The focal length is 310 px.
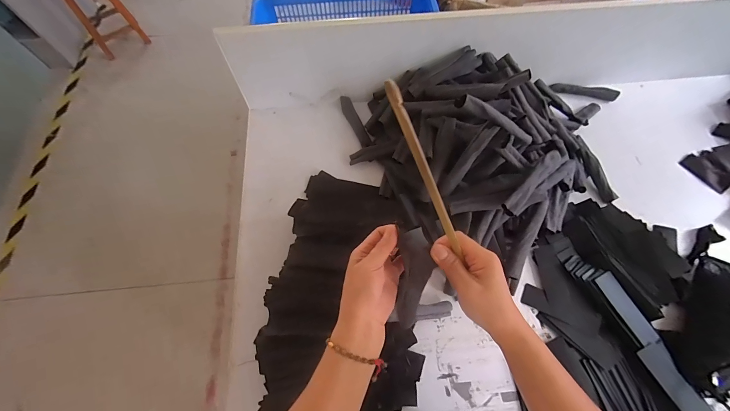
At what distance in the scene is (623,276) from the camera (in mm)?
662

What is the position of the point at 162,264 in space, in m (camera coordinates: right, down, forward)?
(-1.147, 0.337, 1.762)

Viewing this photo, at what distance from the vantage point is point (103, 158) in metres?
1.582

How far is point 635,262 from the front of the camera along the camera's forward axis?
26.32 inches

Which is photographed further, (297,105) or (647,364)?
(297,105)

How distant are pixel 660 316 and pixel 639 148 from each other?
1.578ft

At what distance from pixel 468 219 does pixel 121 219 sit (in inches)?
72.38

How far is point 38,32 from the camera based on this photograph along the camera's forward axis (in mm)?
1832

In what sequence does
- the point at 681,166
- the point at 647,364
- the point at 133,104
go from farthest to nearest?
the point at 133,104, the point at 681,166, the point at 647,364

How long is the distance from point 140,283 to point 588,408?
2.047 metres

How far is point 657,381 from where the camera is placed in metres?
0.599

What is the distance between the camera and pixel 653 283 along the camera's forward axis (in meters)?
0.651

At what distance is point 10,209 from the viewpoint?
1590 mm

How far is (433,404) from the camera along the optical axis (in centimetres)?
60.7

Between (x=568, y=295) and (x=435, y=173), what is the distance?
39.1 centimetres

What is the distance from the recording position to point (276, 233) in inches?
31.18

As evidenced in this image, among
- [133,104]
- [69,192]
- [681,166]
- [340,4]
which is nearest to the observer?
[681,166]

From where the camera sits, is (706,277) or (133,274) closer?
(706,277)

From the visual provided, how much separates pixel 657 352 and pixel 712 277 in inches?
9.60

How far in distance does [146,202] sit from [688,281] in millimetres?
2195

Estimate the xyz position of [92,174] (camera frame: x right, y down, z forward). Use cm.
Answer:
(-138.7, -15.6, 158.2)

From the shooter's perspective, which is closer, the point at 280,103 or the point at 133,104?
the point at 280,103

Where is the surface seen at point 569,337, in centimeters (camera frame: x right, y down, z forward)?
(43.0, 27.8, 65.5)
